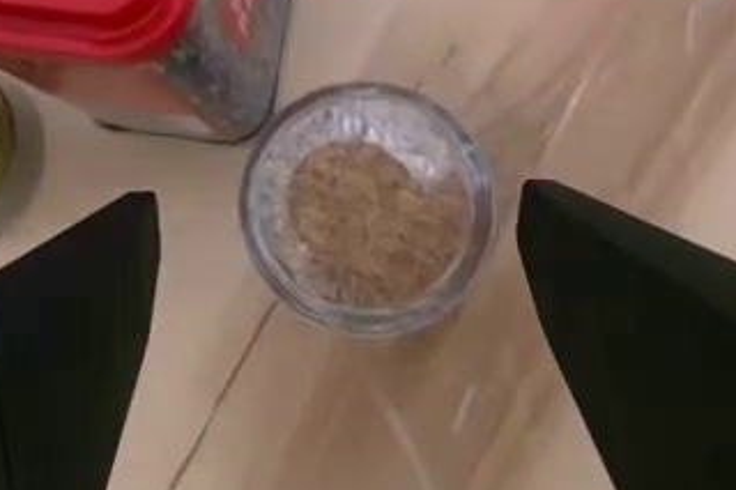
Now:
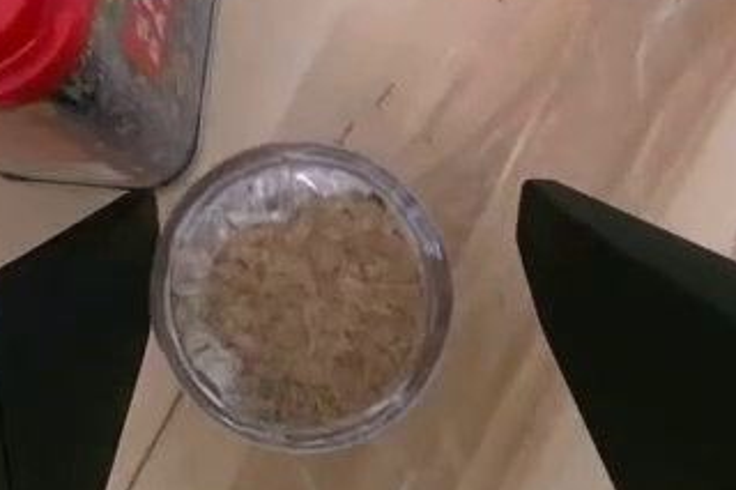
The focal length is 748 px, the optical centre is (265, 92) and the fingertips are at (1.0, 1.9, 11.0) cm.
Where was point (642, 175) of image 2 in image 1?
[693, 125]
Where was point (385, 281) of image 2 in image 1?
[436, 198]
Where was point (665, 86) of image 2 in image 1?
[716, 44]
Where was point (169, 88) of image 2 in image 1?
[253, 54]
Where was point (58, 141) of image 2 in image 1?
[164, 95]
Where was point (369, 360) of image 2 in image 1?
[417, 259]
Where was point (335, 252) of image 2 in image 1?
[396, 171]
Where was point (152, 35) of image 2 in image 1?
[243, 8]
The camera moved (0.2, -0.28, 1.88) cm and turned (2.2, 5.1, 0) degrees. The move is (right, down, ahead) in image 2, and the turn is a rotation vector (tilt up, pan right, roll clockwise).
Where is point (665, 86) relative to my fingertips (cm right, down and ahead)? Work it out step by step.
Match in image 1: (716, 44)
Lens distortion: small
With the camera's turn undone = (716, 44) rotated by (-2.2, -5.1, 0) degrees = (629, 74)
Shift in x = 629 − 665 = -36 px
Pixels from centre = 629 − 265 = 364 px
Depth = (focal length × move right − pixels from centre × move ahead) ÷ shift = (748 × 0.2 − 364 × 1.88) ÷ (-36) = (149.6 − 684.32) ÷ (-36) = -534.72 ÷ (-36) = 14.9 cm
Right of the camera = (x − centre x) × depth ÷ focal length = (665 − 265) × 14.9 ÷ 748 = 8.0 cm
Down from the camera = (y − centre y) × depth ÷ focal length = (86 − 92) × 14.9 ÷ 748 = -0.1 cm
From the fingertips = (right, down, depth) − fingertips = (8.0, -0.1, 14.9) − (1.0, 1.9, 11.0) = (7.0, -2.0, 3.9) cm
Is that point where the fingertips would close? no
